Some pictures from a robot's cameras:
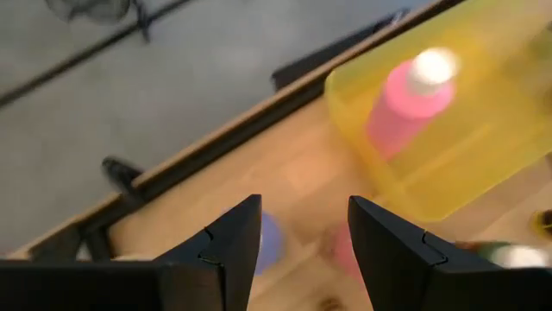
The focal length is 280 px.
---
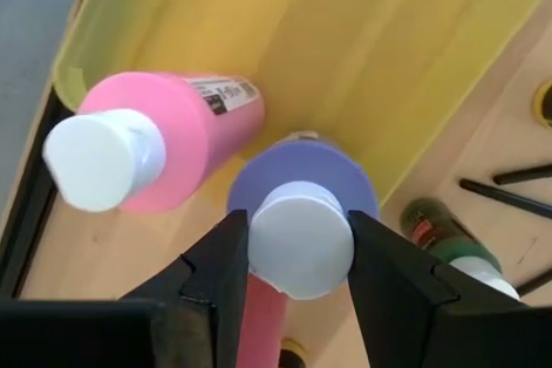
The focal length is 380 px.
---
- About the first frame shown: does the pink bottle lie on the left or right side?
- right
